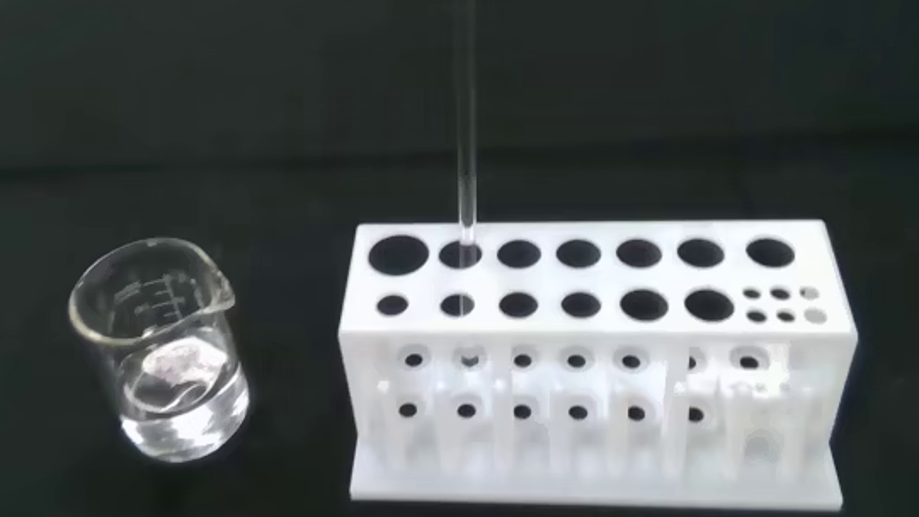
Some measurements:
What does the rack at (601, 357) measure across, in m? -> 0.134
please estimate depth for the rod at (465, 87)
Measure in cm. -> 46.7
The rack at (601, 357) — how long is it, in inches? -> 9.0
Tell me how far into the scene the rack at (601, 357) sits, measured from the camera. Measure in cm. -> 48.2
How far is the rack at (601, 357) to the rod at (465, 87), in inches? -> 5.5
